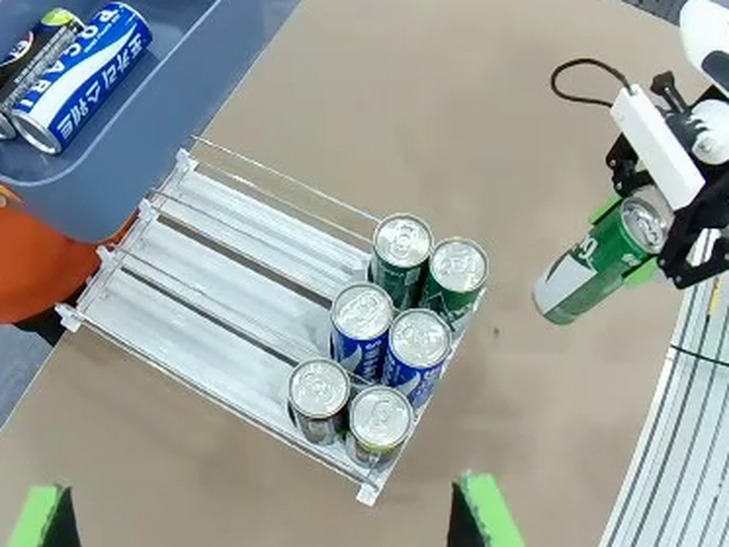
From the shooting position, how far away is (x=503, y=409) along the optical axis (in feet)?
2.28

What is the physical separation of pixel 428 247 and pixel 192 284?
271mm

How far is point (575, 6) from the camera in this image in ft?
3.09

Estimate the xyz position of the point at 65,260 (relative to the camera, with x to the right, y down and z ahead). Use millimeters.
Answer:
(-361, -16, 798)

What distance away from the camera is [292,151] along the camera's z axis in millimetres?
814

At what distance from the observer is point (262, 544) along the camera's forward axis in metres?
0.63

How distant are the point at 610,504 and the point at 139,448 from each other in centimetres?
47.8

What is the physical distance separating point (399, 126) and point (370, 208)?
0.12 m

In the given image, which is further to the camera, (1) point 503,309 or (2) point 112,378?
(1) point 503,309

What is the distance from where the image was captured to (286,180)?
2.611 feet

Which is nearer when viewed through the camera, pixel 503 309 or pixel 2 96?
pixel 2 96

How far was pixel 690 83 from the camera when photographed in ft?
2.93

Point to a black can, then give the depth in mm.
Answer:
[24,75], 506 mm

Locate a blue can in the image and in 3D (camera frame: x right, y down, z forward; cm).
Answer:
(90, 71), at (-21.8, -16.5, 52.2)

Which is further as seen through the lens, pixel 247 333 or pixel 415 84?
pixel 415 84

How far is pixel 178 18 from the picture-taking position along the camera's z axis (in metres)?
0.61

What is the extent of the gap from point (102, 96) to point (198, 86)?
3.26 inches

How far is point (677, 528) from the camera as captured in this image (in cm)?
77.3

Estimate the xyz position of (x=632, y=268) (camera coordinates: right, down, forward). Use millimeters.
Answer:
(210, -4, 523)
